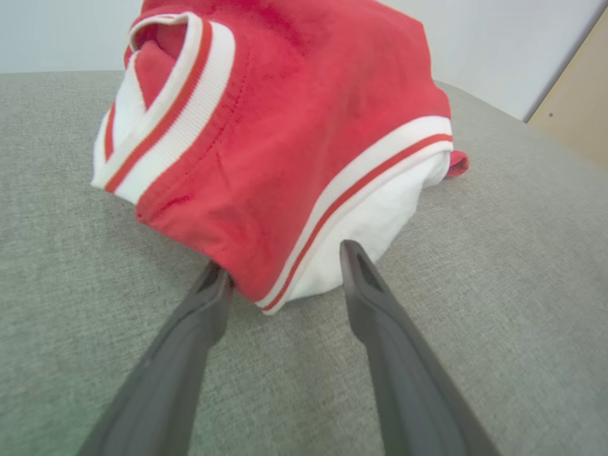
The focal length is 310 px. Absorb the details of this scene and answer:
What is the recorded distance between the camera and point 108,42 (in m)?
0.399

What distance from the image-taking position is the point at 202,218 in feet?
0.310

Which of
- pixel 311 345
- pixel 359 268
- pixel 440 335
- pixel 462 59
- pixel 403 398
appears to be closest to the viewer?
pixel 403 398

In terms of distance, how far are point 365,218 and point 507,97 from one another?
1120 millimetres

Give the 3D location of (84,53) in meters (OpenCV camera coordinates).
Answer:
(-0.293, -0.235, 0.390)

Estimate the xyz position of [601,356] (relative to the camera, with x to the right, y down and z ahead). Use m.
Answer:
(0.159, 0.069, 0.160)

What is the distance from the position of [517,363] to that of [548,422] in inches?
0.99

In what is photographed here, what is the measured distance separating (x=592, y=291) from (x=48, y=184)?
0.317 m

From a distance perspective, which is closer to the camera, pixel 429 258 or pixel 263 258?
pixel 263 258

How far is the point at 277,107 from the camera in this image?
0.110 metres

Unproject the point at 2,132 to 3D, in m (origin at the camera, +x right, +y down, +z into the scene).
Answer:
(-0.167, -0.053, 0.155)

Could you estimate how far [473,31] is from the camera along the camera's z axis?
735mm

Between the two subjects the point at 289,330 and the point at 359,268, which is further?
the point at 289,330

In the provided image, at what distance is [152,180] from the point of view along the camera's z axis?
0.099 m

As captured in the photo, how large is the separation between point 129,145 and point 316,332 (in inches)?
3.80

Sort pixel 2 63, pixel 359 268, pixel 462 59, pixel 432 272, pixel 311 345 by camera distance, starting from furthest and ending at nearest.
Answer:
1. pixel 462 59
2. pixel 2 63
3. pixel 432 272
4. pixel 311 345
5. pixel 359 268

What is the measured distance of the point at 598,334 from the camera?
0.171 metres

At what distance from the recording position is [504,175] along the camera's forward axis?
0.276m

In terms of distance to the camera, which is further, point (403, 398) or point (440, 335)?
point (440, 335)

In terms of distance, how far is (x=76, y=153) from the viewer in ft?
0.513

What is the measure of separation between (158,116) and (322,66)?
0.061 metres

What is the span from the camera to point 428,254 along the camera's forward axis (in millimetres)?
171
